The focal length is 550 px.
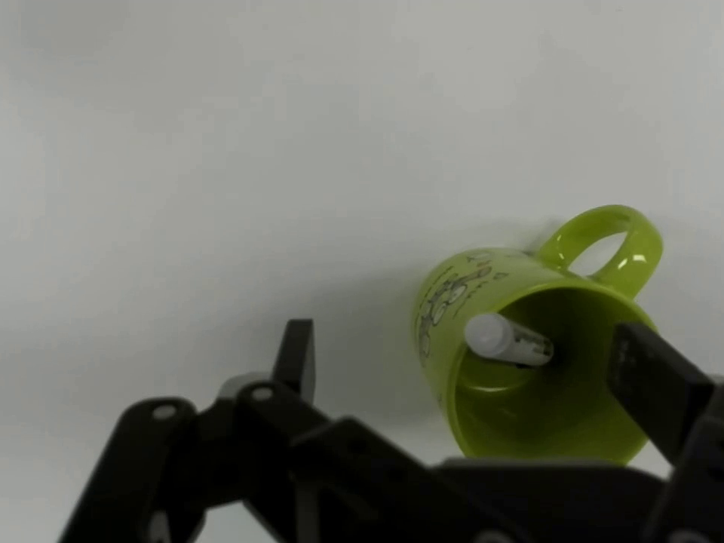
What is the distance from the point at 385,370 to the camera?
304 millimetres

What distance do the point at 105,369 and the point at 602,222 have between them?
262 millimetres

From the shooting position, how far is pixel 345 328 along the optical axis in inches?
11.76

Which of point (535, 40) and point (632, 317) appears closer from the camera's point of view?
point (632, 317)

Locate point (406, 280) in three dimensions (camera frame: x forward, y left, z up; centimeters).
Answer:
(29.5, -2.4, -0.5)

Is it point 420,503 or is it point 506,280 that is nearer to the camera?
point 420,503

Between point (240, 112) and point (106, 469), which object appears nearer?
point (106, 469)

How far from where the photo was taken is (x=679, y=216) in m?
0.30

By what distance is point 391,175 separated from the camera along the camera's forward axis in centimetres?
28.4

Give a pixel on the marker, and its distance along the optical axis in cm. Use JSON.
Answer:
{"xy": [511, 342], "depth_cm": 18.4}

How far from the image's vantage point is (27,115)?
269 mm

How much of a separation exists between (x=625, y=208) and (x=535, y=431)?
10.8 centimetres

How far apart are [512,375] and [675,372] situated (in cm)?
16.9

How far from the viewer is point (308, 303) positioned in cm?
29.5

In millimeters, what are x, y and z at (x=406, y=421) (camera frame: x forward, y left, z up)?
(311, -25, -85)

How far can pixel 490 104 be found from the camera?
11.05 inches

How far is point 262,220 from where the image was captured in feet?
0.94

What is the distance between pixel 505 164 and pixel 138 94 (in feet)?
0.61
